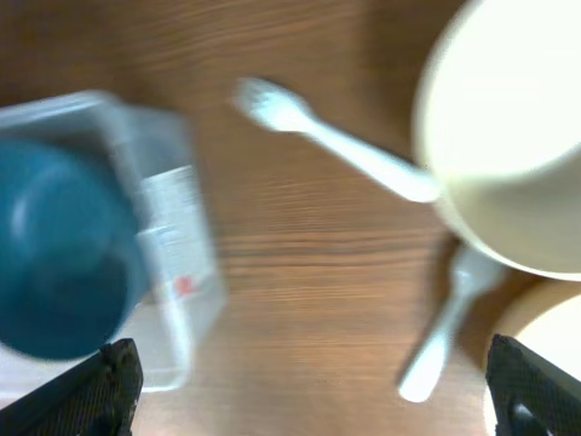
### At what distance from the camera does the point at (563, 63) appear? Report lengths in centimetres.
24.6

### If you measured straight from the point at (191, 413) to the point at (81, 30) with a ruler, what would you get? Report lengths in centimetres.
35.1

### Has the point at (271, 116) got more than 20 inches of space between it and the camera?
no

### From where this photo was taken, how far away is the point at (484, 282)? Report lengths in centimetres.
28.4

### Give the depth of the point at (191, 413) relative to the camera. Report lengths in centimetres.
38.6

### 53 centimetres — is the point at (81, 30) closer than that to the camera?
yes

